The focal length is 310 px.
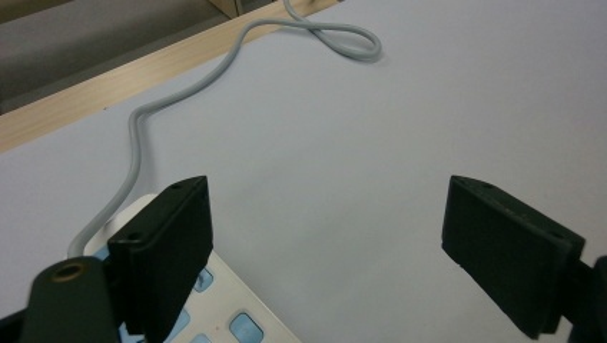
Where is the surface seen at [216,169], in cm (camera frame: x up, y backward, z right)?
(0.2, -25.7, -7.2)

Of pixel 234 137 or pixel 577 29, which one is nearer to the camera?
pixel 234 137

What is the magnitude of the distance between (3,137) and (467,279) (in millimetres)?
440

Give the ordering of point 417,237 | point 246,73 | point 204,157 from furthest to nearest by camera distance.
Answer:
1. point 246,73
2. point 204,157
3. point 417,237

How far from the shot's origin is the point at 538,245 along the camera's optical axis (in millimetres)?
67

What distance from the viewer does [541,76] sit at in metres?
0.319

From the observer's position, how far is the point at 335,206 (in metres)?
0.232

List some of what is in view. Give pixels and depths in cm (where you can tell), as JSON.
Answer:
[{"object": "cable", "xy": [136, 136]}, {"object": "strip", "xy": [222, 315], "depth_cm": 16.3}]

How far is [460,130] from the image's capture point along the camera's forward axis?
0.916 feet

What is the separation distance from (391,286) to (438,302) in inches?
1.14

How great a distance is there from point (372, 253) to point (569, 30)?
0.377m

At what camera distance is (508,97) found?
0.302 m

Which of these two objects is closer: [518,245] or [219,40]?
[518,245]

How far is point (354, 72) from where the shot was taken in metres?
0.333

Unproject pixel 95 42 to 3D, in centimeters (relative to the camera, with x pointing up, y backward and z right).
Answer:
(69.9, -165.7, -112.1)

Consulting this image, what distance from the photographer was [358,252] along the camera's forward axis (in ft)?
0.692

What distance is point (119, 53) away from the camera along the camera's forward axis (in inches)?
62.11

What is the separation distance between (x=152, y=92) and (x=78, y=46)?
5.865 ft
